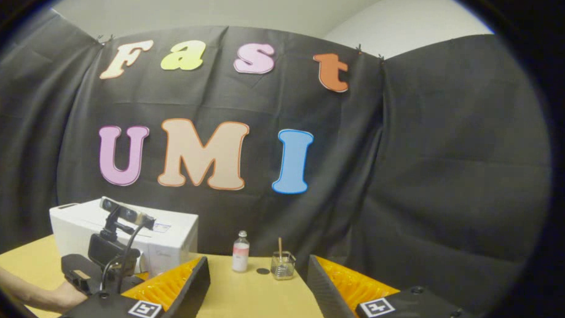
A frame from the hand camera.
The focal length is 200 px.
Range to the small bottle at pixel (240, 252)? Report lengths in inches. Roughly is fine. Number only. 25
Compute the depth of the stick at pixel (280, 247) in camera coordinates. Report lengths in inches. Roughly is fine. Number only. 27
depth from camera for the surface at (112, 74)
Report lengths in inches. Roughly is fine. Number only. 25
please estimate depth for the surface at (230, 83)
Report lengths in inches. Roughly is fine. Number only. 31
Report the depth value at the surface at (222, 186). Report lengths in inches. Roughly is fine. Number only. 30
